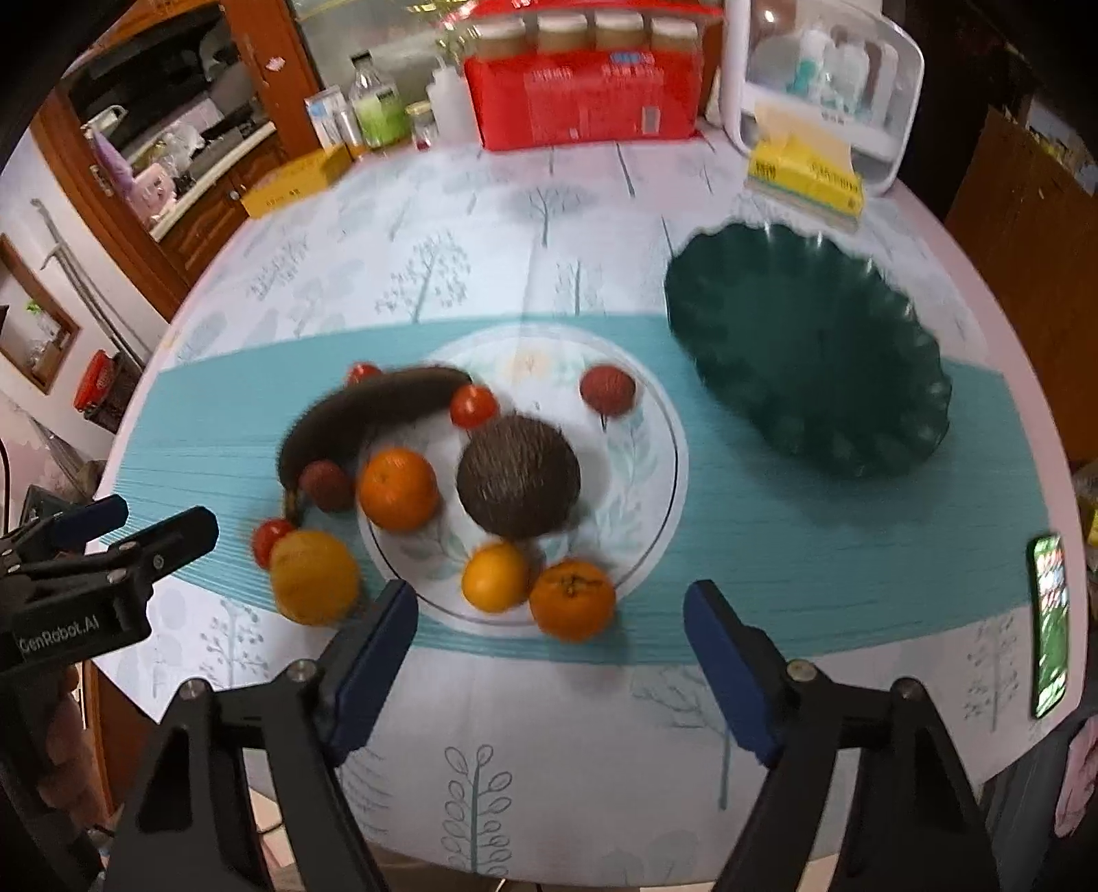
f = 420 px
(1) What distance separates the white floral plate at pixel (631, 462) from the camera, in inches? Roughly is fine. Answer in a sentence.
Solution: Measured from the camera, the white floral plate at pixel (631, 462) is 9 in away.
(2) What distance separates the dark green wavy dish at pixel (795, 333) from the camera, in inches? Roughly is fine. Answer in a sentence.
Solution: Measured from the camera, the dark green wavy dish at pixel (795, 333) is 10 in away.
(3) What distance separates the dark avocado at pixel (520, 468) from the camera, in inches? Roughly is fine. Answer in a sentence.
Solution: Measured from the camera, the dark avocado at pixel (520, 468) is 7 in away.
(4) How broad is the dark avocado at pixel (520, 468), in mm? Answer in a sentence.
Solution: To grasp the dark avocado at pixel (520, 468), the gripper must open about 55 mm.
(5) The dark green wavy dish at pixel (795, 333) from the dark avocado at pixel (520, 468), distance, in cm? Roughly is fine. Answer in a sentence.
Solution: Going straight from the dark green wavy dish at pixel (795, 333) to the dark avocado at pixel (520, 468) covers 23 cm.
